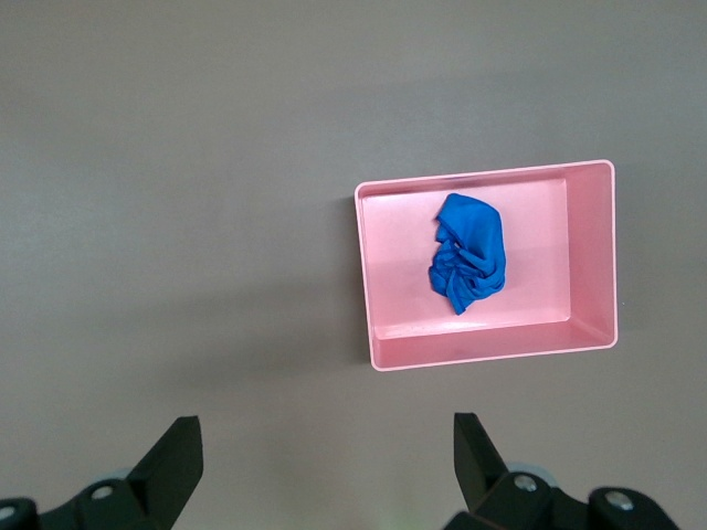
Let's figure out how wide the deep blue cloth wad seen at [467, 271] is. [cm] 9.4 cm
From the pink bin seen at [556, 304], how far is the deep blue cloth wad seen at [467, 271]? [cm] 16.4 cm
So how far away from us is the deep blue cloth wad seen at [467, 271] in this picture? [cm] 59.0 cm
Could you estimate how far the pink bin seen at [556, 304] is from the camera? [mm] 641 mm
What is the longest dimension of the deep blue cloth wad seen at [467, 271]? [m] 0.164 m
